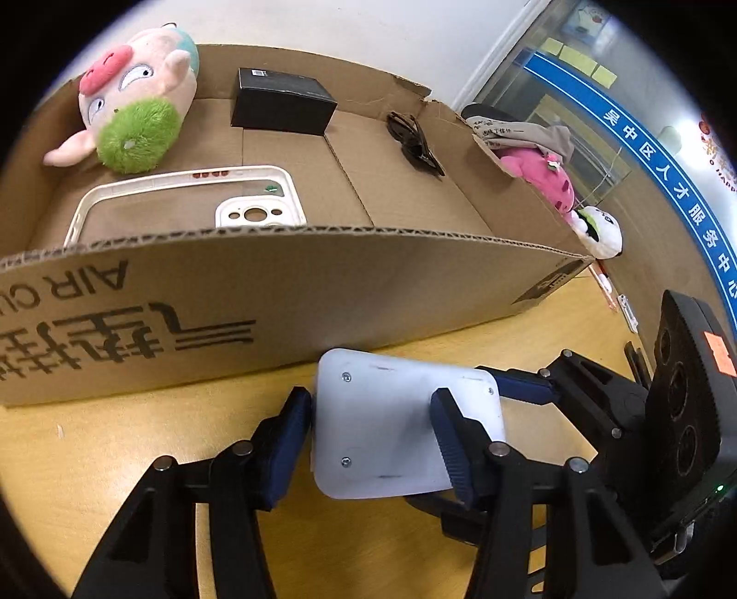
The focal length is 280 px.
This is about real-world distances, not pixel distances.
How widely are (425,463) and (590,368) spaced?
0.129 metres

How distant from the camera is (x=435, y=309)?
132mm

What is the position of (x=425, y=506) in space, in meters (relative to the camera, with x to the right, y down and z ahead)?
(0.025, 0.086, 0.107)

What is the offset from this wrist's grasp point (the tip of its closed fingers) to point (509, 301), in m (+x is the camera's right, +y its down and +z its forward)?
(0.096, -0.047, 0.047)

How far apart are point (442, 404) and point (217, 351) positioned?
8.5cm

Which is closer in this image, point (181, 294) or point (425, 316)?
point (181, 294)

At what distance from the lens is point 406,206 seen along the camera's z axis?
235 millimetres

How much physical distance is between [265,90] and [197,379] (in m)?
0.244

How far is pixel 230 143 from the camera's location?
18.5 cm

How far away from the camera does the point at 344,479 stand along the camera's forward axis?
0.313ft

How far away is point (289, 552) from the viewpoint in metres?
0.085

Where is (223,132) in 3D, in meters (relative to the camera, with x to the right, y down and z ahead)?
(-0.133, -0.168, 0.189)

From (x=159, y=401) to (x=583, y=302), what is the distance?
0.517m

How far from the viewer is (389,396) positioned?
0.116m

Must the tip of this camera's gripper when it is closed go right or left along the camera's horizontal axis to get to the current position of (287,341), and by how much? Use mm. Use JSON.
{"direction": "left", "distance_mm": 31}

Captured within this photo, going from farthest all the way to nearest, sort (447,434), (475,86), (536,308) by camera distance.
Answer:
(475,86), (536,308), (447,434)

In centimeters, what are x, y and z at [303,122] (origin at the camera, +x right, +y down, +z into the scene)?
(-6.7, -19.5, 22.7)

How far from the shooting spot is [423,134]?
1.102 feet

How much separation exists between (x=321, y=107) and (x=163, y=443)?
0.294m

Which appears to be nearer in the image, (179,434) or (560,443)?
(179,434)

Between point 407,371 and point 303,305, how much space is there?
6.1cm

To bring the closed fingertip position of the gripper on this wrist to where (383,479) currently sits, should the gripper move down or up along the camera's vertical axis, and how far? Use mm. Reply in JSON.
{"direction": "down", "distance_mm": 29}

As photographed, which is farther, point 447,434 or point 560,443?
point 560,443

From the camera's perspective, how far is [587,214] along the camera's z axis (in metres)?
0.532

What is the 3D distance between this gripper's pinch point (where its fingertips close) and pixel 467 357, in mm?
84

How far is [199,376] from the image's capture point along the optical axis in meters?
0.101

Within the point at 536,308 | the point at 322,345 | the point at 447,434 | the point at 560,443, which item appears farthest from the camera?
the point at 536,308
